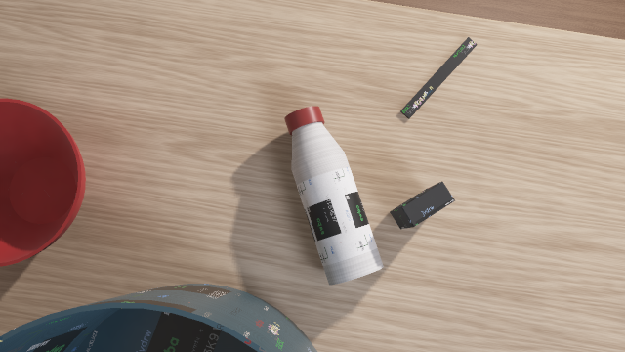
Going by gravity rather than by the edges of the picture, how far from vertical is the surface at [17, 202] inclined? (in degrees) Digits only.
89
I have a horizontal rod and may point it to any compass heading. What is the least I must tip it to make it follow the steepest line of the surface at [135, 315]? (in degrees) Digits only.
0
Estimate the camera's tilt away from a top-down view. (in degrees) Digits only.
8
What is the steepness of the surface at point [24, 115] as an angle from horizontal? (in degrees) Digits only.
69
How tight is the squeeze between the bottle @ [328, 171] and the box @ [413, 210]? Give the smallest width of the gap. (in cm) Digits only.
2.2
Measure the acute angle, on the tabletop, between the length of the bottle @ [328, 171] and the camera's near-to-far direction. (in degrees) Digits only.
19
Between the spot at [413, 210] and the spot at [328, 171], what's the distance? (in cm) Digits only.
6.9
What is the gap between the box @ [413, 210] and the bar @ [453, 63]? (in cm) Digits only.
6.1
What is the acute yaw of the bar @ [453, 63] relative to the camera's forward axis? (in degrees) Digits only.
42
